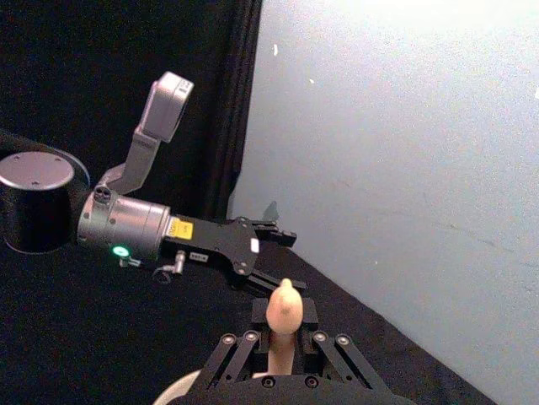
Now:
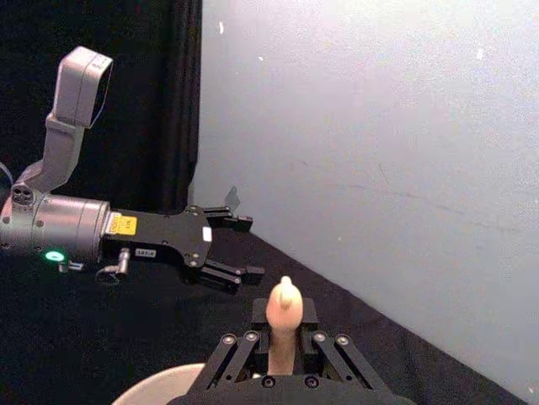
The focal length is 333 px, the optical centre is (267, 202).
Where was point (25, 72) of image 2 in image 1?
[98, 82]
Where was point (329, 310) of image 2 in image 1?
[360, 331]
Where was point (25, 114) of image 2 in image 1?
[93, 118]
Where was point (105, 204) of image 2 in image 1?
[167, 209]
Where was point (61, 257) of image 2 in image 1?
[126, 253]
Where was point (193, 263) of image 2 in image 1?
[241, 271]
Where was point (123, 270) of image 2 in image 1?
[179, 270]
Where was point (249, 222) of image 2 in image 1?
[293, 238]
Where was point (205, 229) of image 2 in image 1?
[253, 240]
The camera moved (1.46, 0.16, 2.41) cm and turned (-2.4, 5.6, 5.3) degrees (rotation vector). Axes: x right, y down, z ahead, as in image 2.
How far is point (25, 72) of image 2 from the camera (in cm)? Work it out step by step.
In image 1: (98, 82)
Lens distortion: small
With the camera's turn undone = (98, 82) rotated by (2.4, -5.6, -5.3) degrees = (40, 77)
Disparity in x = 40 − 25 = 15 px
Pixels from centre = 40 − 267 = -227 px
Depth = (focal length × move right − pixels from centre × move ahead) / disparity = (333 × 1.46 − (-227) × 2.41) / 15 = (486.18 − (-547.07)) / 15 = 1033.25 / 15 = 68.9 cm
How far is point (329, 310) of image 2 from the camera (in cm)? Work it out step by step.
In image 1: (360, 331)
Lens distortion: small
With the camera's turn undone = (360, 331) rotated by (2.4, -5.6, -5.3) degrees = (335, 305)
Disparity in x = 335 − 329 = 6 px, too small to triangulate
Depth ≈ 47.1 cm
